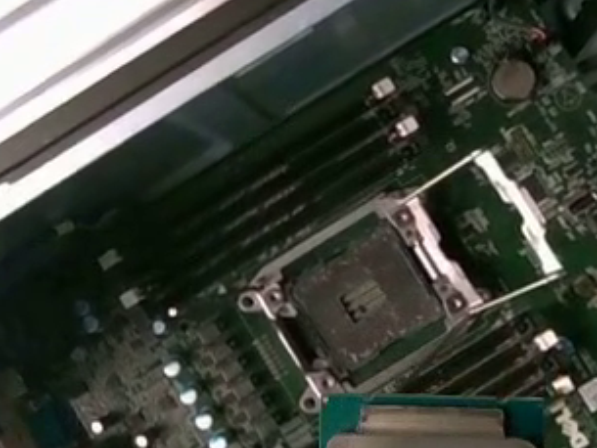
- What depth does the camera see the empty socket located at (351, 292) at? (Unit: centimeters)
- 36.4 cm
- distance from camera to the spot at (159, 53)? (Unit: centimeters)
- 22.3 cm
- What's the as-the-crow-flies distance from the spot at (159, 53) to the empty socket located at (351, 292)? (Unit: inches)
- 6.9 in
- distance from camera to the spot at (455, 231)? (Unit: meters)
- 0.360 m
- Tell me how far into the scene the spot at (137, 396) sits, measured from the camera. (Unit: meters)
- 0.379 m
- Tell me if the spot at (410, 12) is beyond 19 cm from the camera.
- Yes
